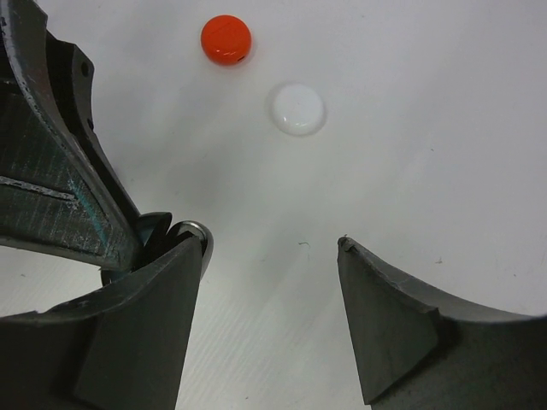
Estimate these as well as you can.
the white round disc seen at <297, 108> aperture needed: 5.1 centimeters
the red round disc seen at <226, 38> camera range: 31.7 centimeters
